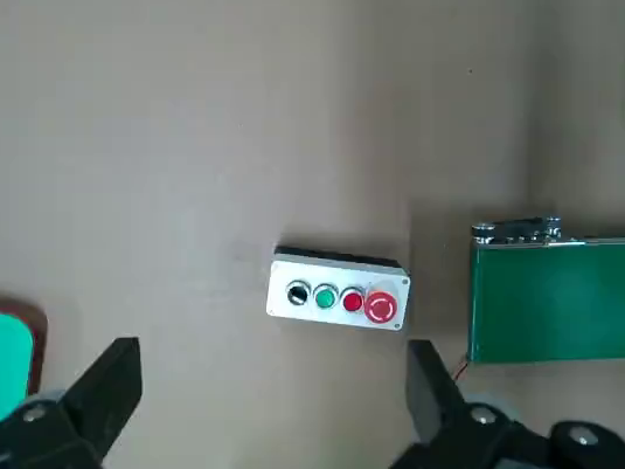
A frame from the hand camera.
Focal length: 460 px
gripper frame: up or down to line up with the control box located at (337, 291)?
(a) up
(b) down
b

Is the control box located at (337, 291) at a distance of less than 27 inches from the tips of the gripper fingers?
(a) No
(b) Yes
b

